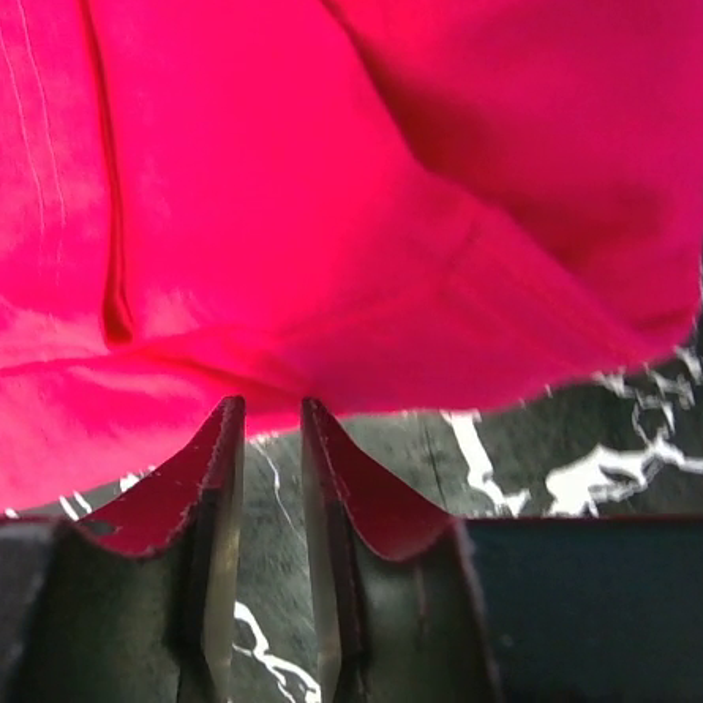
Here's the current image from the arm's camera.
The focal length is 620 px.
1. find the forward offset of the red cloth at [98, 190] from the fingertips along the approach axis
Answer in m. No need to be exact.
Still 0.04m.
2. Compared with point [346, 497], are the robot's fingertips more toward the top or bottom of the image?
The robot's fingertips are closer to the top edge than point [346, 497].
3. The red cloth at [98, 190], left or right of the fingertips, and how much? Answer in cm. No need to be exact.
About 4cm left, I think.
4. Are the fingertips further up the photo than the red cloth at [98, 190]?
No.
